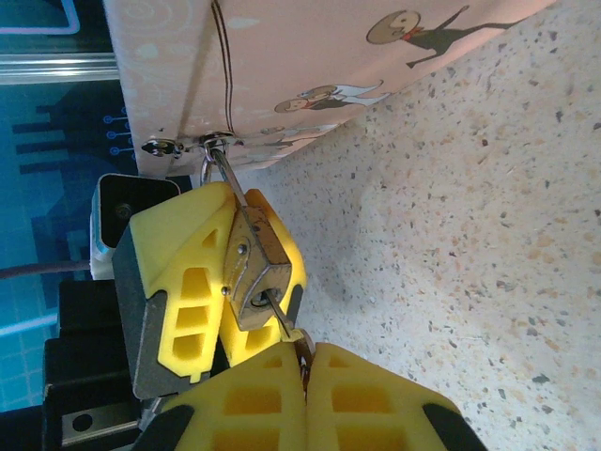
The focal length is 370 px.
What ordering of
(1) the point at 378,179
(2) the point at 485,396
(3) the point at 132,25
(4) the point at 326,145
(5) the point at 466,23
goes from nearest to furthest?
(3) the point at 132,25
(5) the point at 466,23
(2) the point at 485,396
(1) the point at 378,179
(4) the point at 326,145

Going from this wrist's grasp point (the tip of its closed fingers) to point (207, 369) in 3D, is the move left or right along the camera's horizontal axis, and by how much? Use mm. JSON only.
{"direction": "left", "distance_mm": 34}

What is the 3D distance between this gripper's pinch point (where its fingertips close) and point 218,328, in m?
0.043

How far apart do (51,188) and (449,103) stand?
794 mm

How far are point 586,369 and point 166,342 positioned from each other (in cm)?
11.8

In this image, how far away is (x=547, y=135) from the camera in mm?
92

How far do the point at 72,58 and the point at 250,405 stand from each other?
90.7 cm

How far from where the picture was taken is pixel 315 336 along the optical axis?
26.9 cm

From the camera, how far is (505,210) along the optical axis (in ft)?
0.352

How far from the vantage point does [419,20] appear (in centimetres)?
8.2

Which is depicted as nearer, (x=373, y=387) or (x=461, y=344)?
(x=373, y=387)

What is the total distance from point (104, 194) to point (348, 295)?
0.139 meters

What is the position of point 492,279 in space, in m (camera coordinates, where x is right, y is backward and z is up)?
(0.061, -0.116, -0.016)

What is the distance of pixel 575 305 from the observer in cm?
9.4

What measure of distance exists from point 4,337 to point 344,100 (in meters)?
0.760

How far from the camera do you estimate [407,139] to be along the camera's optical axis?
0.140 metres

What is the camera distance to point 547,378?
0.106 metres

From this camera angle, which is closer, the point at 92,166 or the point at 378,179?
the point at 378,179

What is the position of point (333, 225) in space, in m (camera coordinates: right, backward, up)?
(0.018, -0.209, 0.002)

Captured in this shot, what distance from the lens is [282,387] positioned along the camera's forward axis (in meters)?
0.071

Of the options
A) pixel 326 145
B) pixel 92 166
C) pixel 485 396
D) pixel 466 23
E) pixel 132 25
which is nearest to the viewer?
pixel 132 25

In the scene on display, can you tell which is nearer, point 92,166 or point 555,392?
point 555,392

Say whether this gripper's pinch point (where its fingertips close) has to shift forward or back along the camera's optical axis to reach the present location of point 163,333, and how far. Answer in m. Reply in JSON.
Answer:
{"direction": "forward", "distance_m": 0.020}

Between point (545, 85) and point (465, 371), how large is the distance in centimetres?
9.9

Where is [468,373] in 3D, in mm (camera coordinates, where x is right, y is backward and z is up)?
(61, -135, -53)

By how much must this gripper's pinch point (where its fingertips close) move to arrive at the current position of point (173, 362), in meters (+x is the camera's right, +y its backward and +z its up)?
(-0.043, -0.025, -0.008)

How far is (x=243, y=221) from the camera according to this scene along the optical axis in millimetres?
110
